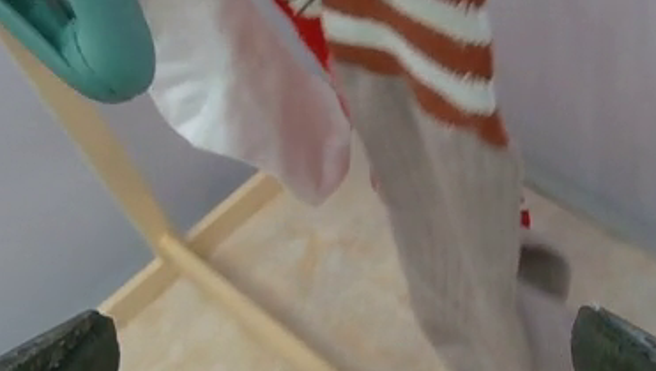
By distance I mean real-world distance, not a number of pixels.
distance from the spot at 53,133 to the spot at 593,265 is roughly 424 millimetres
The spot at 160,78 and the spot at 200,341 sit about 234 millimetres from each other.
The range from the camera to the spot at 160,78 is 450 millimetres.
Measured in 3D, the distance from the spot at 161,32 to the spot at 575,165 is 329 millimetres.
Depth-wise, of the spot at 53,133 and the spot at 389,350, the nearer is the spot at 389,350.
